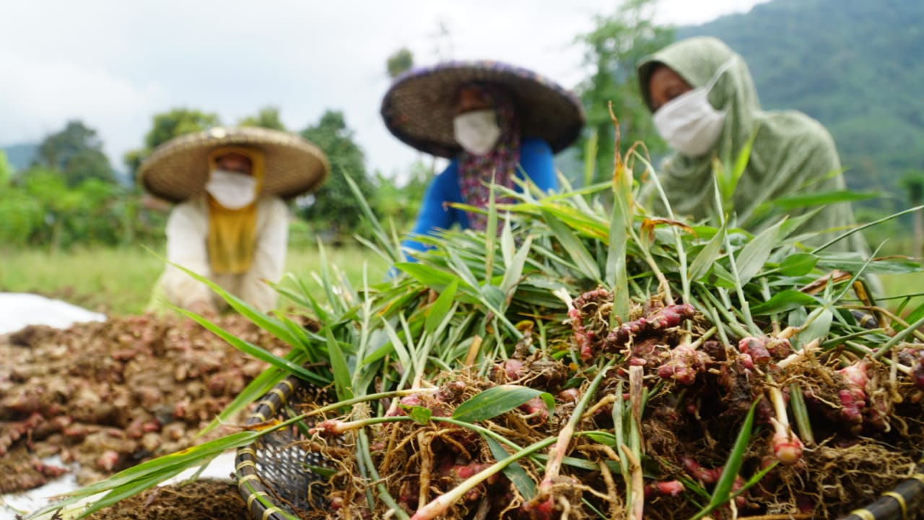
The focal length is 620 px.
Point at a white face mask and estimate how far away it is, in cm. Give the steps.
Pixel: (692, 119)
Edge pixels: (673, 148), (732, 56)
Apparent span = sqrt((732 - 673)**2 + (148 - 56)**2) = 109 px
True span ~ 21.5 cm
Distance from the camera = focal length * true span / apparent span = 620 * 21.5 / 109 = 122.3 cm
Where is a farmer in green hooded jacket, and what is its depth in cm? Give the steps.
Pixel: (723, 130)
Edge pixels: (642, 63), (866, 252)
Apparent span = sqrt((866 - 642)**2 + (252 - 63)**2) = 293 px
True span ~ 58.1 cm
Distance from the camera = focal length * true span / apparent span = 620 * 58.1 / 293 = 122.9 cm
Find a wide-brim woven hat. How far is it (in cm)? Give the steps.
Pixel: (437, 102)
Edge pixels: (382, 102), (581, 106)
Apparent span = sqrt((581 - 382)**2 + (106 - 102)**2) = 199 px
True span ~ 48.7 cm
Distance from the camera = focal length * true span / apparent span = 620 * 48.7 / 199 = 151.7 cm
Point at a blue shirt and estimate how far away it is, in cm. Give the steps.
Pixel: (452, 191)
Edge pixels: (401, 243), (551, 154)
Apparent span = sqrt((551 - 401)**2 + (243 - 154)**2) = 174 px
True span ~ 42.6 cm
Distance from the camera = focal length * true span / apparent span = 620 * 42.6 / 174 = 151.8 cm
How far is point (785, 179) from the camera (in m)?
1.186
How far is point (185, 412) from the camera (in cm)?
88.2
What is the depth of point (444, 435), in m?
0.511
